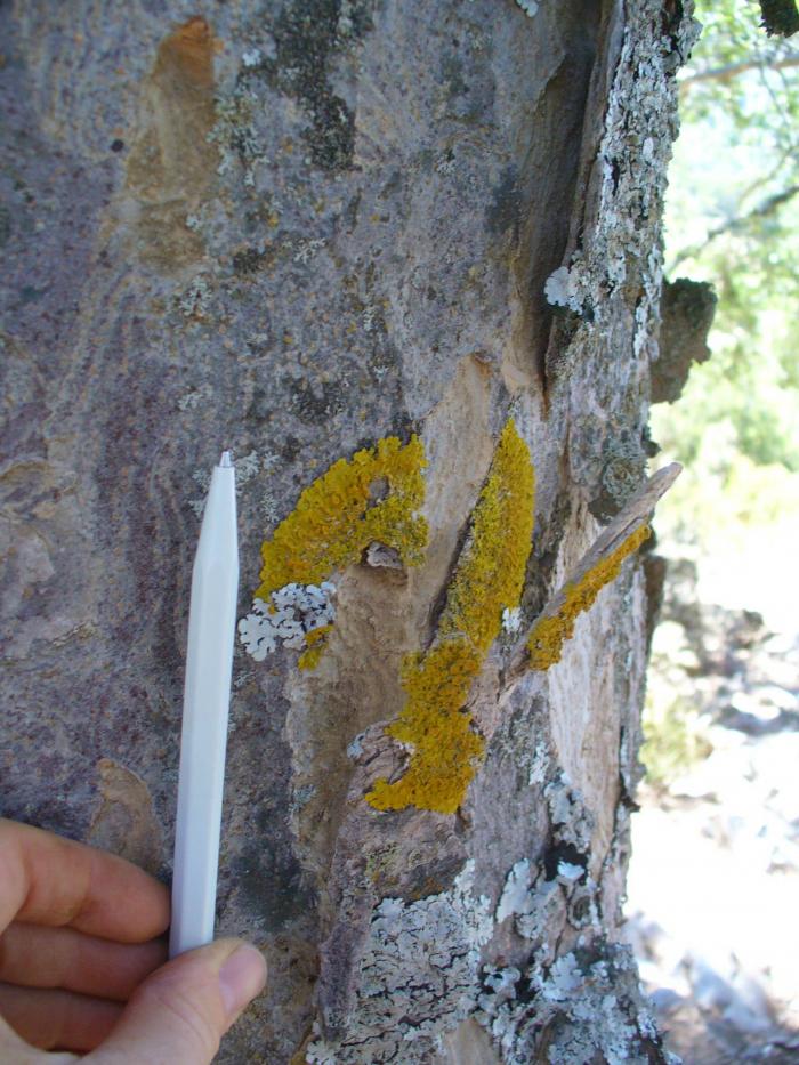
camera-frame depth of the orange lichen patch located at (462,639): 13 inches
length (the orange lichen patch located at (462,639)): 4 inches
